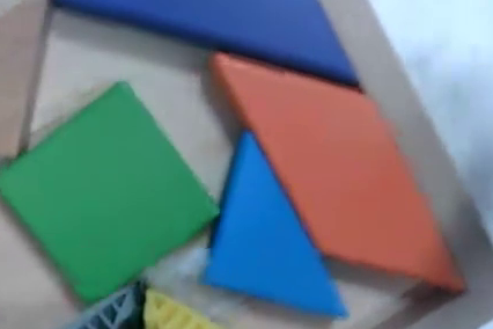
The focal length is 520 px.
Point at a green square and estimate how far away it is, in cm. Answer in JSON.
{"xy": [105, 189], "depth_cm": 11.4}
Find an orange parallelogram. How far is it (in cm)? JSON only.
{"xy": [336, 170], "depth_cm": 11.4}
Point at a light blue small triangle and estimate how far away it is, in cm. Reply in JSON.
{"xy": [266, 235], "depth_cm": 11.5}
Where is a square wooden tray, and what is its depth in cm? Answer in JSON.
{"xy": [422, 163], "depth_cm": 11.6}
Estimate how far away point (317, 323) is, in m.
0.125
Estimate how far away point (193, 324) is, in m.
0.106
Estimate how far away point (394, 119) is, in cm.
11.5
